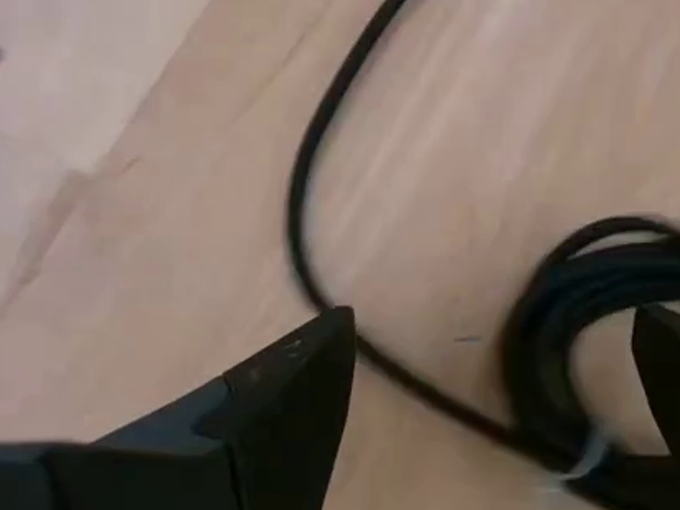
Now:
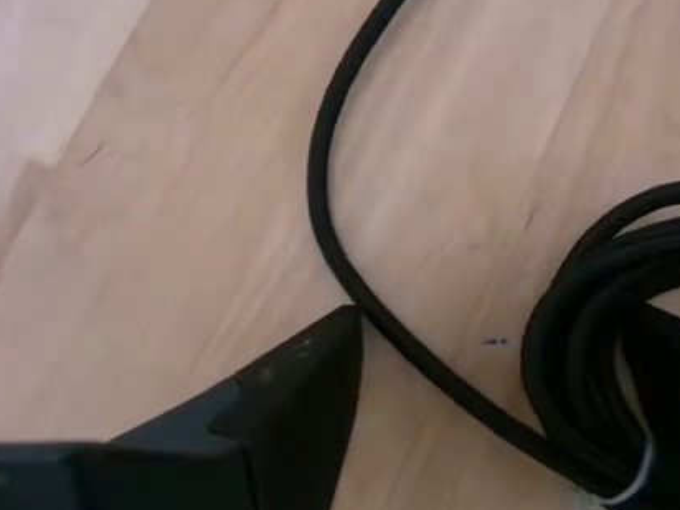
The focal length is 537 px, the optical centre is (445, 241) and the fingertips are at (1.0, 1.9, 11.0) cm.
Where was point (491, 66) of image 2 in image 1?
[472, 110]
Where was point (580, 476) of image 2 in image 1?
[546, 455]
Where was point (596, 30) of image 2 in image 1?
[560, 86]
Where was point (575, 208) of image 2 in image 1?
[539, 230]
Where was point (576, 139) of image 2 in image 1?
[543, 170]
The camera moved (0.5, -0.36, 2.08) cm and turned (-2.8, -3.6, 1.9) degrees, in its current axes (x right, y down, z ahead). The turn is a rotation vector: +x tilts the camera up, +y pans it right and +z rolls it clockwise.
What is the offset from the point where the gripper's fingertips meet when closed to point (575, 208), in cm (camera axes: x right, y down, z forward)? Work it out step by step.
Same point in image 1: (539, 230)
Lens distortion: small
Without the rotation = (539, 230) rotated by (2.8, 3.6, -1.9) degrees = (574, 200)
Disparity in y = 200 - 208 = -8 px, too small to triangulate
Estimated depth ≈ 11.6 cm
Right of the camera = (x - centre x) * depth / focal length = (575 - 445) * 11.6 / 537 = 2.8 cm
Down from the camera = (y - centre y) * depth / focal length = (208 - 241) * 11.6 / 537 = -0.7 cm
Offset = (right, down, depth) - fingertips = (2.8, -0.7, 11.6) - (1.0, 1.9, 11.0) = (1.8, -2.6, 0.6) cm
Between the fingers? no
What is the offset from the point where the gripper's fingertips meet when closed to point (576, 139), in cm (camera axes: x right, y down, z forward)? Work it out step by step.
Same point in image 1: (543, 170)
Lens distortion: small
Without the rotation = (543, 170) rotated by (2.8, 3.6, -1.9) degrees = (576, 138)
Disparity in y = 138 - 139 = -1 px, too small to triangulate
Estimated depth ≈ 11.8 cm
Right of the camera = (x - centre x) * depth / focal length = (576 - 445) * 11.8 / 537 = 2.9 cm
Down from the camera = (y - centre y) * depth / focal length = (139 - 241) * 11.8 / 537 = -2.2 cm
Offset = (right, down, depth) - fingertips = (2.9, -2.2, 11.8) - (1.0, 1.9, 11.0) = (1.9, -4.1, 0.8) cm
Between the fingers? no
